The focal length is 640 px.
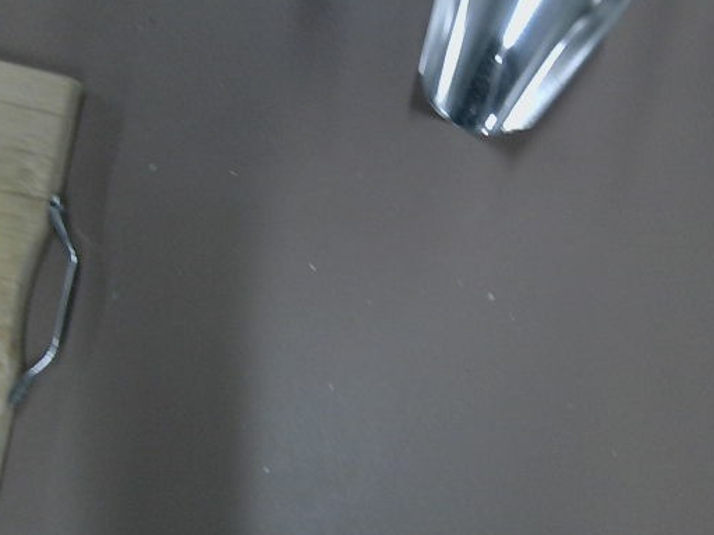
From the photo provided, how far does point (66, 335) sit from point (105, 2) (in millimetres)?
181

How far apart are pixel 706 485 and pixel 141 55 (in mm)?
408

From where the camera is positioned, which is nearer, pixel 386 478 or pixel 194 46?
pixel 194 46

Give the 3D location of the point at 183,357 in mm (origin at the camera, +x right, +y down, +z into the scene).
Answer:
(-96, 50, 365)

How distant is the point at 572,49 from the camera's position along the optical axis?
1.092ft

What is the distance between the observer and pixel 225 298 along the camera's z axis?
14.27 inches

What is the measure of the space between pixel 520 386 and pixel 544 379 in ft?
0.047

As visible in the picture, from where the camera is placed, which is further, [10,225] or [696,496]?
[696,496]

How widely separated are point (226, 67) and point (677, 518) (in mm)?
370

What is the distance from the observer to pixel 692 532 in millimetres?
382

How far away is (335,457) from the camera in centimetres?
37.2

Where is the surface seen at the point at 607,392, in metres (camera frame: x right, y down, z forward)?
(0.146, 0.073, 0.373)

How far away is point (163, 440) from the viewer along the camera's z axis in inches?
14.50

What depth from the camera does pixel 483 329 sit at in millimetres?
368

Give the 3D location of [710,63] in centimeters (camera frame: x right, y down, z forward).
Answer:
(20.2, -11.7, 35.8)

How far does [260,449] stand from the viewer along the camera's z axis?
1.215ft

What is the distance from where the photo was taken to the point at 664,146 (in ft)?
1.185

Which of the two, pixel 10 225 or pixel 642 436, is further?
pixel 642 436

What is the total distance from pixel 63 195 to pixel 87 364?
0.093 metres

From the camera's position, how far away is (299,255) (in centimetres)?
36.1

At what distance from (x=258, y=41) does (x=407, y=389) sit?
0.211 meters
